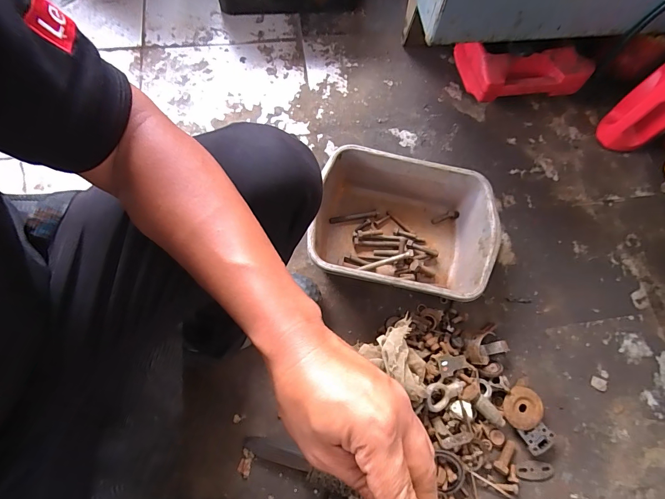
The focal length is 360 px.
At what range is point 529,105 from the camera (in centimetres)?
87.0

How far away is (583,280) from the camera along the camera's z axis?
0.745 meters

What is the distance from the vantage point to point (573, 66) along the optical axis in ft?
2.538

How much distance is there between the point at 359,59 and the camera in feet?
2.941

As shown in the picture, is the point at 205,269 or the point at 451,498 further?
the point at 451,498

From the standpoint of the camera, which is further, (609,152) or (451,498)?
(609,152)

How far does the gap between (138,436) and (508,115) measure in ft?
3.198

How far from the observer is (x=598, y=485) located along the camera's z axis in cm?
61.6

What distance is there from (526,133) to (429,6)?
0.375 meters

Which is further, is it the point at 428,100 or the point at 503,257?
the point at 428,100

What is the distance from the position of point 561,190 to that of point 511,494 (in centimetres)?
61.7

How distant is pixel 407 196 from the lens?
78.4 cm

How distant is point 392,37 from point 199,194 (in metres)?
0.850

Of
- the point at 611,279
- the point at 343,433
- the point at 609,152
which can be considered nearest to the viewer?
the point at 343,433

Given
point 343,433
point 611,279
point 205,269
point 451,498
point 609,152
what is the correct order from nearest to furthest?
point 343,433 → point 205,269 → point 451,498 → point 611,279 → point 609,152

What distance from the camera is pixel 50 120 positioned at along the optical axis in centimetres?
23.2

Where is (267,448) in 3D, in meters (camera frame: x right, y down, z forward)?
(-0.110, 0.334, 0.603)

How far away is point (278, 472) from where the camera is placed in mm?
611

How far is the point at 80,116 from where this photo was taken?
23.1 centimetres

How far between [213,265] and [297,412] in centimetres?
11.0

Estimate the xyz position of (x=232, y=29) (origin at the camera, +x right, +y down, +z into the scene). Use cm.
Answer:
(-24.5, -54.1, 88.2)

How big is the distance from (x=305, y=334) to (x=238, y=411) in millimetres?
488

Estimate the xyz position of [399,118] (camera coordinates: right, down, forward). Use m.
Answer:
(0.162, -0.314, 0.862)
